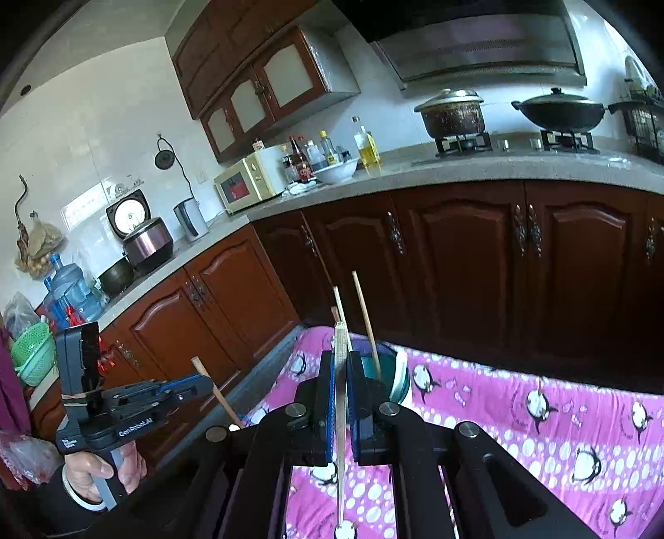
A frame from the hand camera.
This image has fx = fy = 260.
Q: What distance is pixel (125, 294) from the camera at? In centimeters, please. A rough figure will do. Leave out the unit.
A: 81
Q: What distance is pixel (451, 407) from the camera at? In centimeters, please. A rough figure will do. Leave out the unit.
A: 33
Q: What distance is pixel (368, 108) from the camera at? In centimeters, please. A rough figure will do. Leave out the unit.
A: 102
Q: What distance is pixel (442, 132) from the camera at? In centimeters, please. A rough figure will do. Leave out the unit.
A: 65
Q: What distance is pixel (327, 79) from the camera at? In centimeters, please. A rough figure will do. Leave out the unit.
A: 80
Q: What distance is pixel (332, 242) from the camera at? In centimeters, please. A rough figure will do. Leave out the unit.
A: 98
